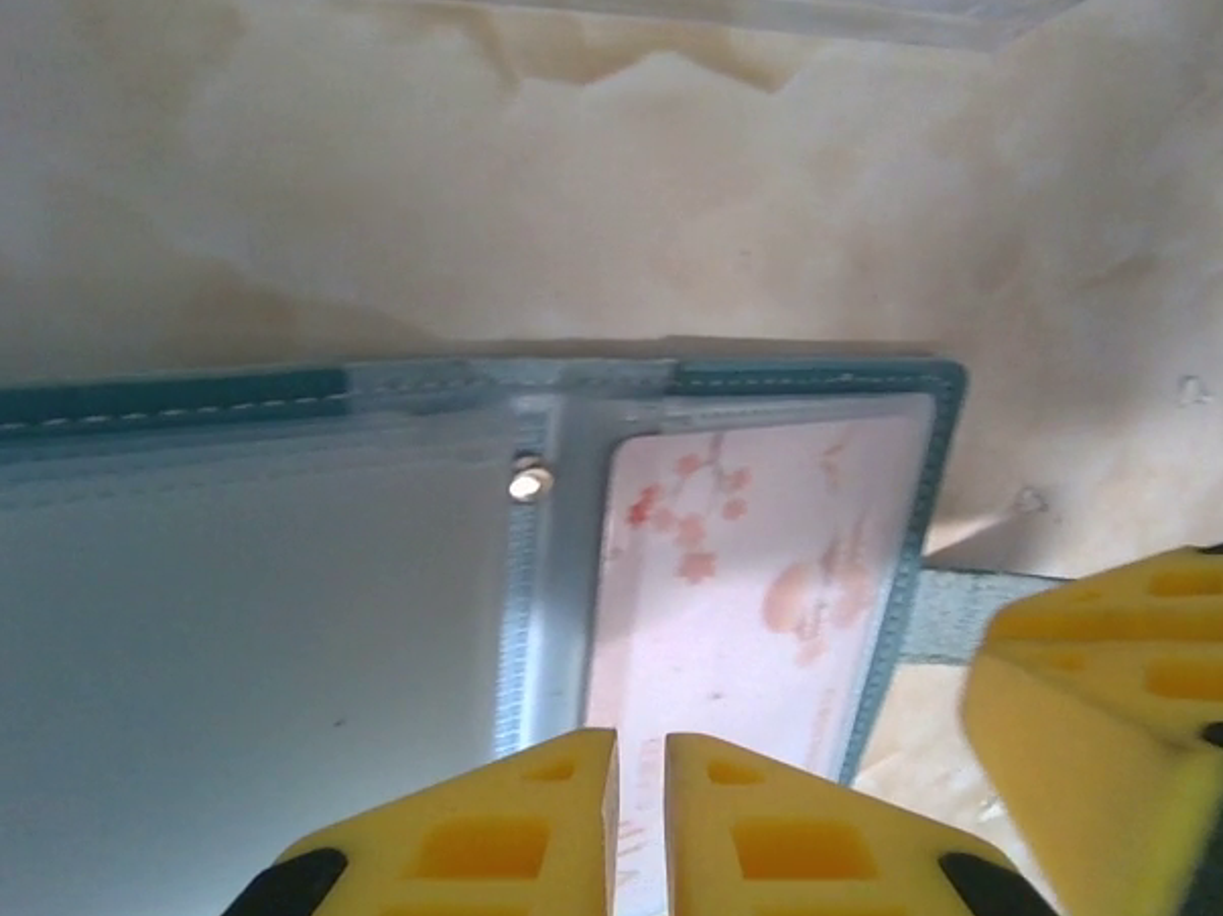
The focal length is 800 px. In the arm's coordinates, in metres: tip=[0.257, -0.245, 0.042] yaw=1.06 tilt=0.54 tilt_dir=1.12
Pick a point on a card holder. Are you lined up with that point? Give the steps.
Card holder: at (291, 612)
Where the gripper would land: (547, 649)
Offset right in the picture ≈ -0.032 m
Offset up in the picture ≈ 0.014 m
Picture right, in the arm's axes = (cos(yaw), sin(yaw)) = (cos(1.06), sin(1.06)) = (0.489, 0.872)
Picture up, in the arm's axes = (-sin(yaw), cos(yaw)) = (-0.872, 0.489)
Move = offset right × picture right + offset up × picture up = -0.032 × (0.489, 0.872) + 0.014 × (-0.872, 0.489) = (-0.028, -0.021) m
New position = tip + move = (0.257, -0.245) + (-0.028, -0.021) = (0.229, -0.266) m
Length of the move = √((-0.028)² + (-0.021)²) = 0.035 m
Lined up (within 0.02 m)? 0.035 ≥ 0.02, so no
